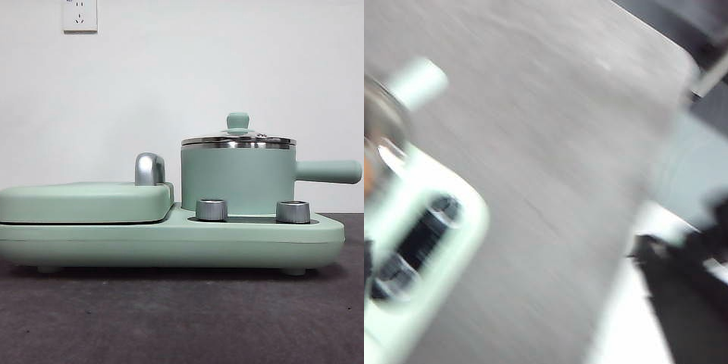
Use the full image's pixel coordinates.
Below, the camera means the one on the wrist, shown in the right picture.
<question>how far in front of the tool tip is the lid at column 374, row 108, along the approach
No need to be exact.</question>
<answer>Approx. 27 centimeters.</answer>
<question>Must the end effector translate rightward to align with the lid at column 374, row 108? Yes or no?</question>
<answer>no</answer>
